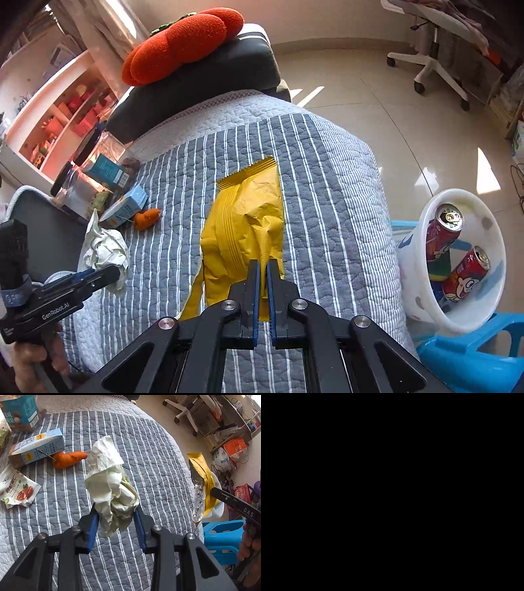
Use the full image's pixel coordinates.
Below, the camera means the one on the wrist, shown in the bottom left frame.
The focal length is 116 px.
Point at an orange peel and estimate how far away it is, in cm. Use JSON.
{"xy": [68, 459], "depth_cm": 21.1}
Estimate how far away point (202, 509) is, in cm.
15.0
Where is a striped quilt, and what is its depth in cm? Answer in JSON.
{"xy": [149, 449], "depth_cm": 32.0}
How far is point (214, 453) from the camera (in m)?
1.134
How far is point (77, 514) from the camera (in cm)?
20.1
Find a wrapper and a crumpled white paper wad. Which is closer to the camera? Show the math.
Wrapper: pixel (201, 479), depth: about 15.8 cm
Crumpled white paper wad: pixel (111, 481), depth: about 10.1 cm
Compare the depths: 10.1 < 15.8
Closer to the camera: crumpled white paper wad
